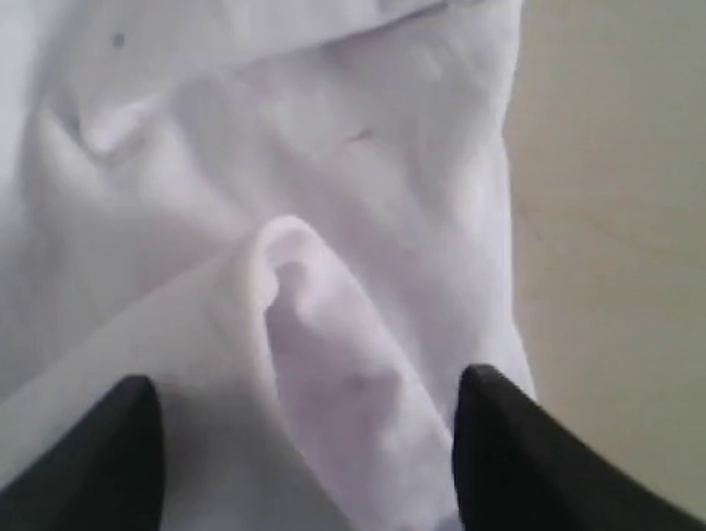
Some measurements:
When you look at this picture and think about how far things are from the camera, which would you say is nearer, the surface at (347, 363) or the surface at (213, 482)? Answer: the surface at (213, 482)
How far away from the viewer does the surface at (299, 210) sit? [mm] Roughly is fine. Answer: approx. 156mm
Please report the distance between the lens and the surface at (469, 50). [mm] Roughly is fine. Answer: approx. 144mm
Can you tell how far the surface at (624, 38) is from the camera? [mm] Roughly is fine. Answer: approx. 150mm
